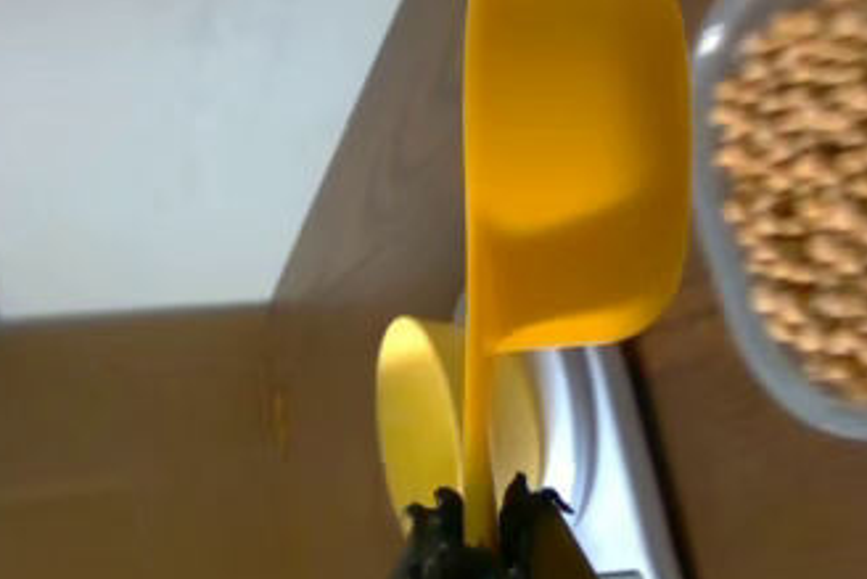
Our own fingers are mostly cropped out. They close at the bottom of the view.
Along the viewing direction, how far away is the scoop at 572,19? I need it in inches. Approximately 4.2 inches.
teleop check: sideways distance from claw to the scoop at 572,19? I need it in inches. Right: 0.5 inches.
